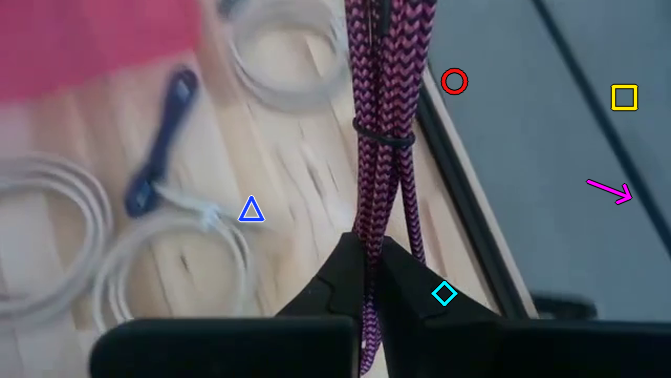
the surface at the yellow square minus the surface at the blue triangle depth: 4 ft.
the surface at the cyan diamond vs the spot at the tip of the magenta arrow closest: The surface at the cyan diamond.
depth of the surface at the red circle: 5 ft.
